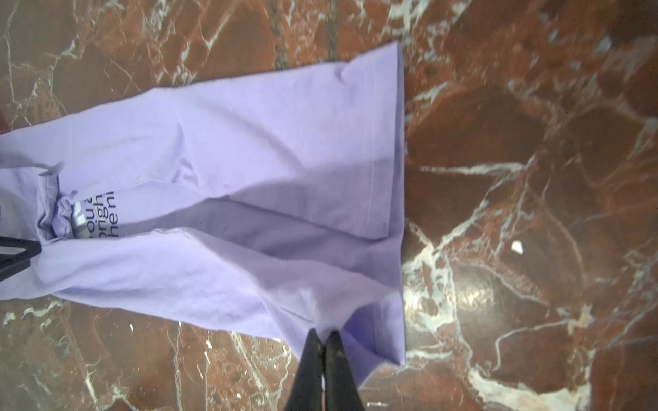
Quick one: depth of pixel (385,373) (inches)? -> 7in
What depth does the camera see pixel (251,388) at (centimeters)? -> 22cm
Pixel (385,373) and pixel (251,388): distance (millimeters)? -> 133mm
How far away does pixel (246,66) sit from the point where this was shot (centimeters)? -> 19cm
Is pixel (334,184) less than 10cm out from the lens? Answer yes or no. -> No
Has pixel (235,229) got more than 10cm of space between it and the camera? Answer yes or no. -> Yes
